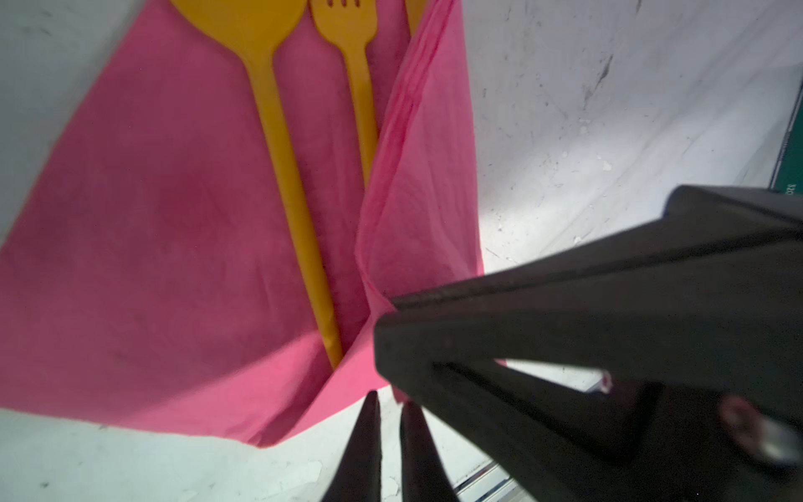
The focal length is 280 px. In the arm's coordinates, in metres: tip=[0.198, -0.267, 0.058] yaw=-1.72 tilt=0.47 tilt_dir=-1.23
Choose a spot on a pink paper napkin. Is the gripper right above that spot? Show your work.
Pink paper napkin: pixel (151, 218)
Spot straight below the gripper: (356, 347)
Gap right in the picture: about -0.064 m
Gap up in the picture: about 0.059 m
Picture right, in the arm's axes = (cos(yaw), sin(yaw)) = (cos(-1.72), sin(-1.72)) = (-0.149, -0.989)
Picture up, in the arm's axes = (-sin(yaw), cos(yaw)) = (0.989, -0.149)
Move = gap right * picture right + gap up * picture up = -0.064 * (-0.149, -0.989) + 0.059 * (0.989, -0.149) = (0.068, 0.055) m
Target = tip + move = (0.198, -0.267) + (0.068, 0.055) = (0.266, -0.212) m
Length of the move = sqrt(0.068^2 + 0.055^2) = 0.087 m
Lined up (within 0.02 m)? 0.087 >= 0.02, so no
